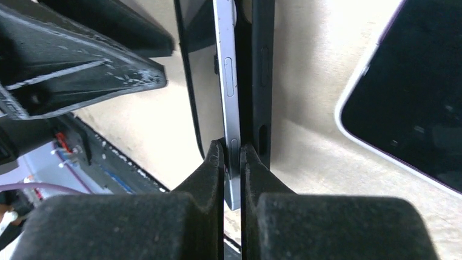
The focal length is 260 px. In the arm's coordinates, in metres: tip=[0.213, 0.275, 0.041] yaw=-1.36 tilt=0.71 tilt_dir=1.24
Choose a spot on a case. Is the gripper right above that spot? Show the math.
Case: at (264, 59)
Where the gripper would land: (263, 120)
Gap right in the image ≈ 0.017 m
Gap up in the image ≈ 0.054 m
Image right, in the arm's axes = (cos(yaw), sin(yaw)) = (cos(-1.36), sin(-1.36)) = (0.209, -0.978)
Image up, in the arm's axes = (-sin(yaw), cos(yaw)) = (0.978, 0.209)
Move = gap right · image right + gap up · image up = 0.017 · (0.209, -0.978) + 0.054 · (0.978, 0.209) = (0.056, -0.005) m
New position = tip + move = (0.213, 0.275) + (0.056, -0.005) = (0.269, 0.270) m
Distance to move = √(0.056² + (-0.005)²) = 0.056 m
Lined up (within 0.02 m)? 0.056 ≥ 0.02, so no
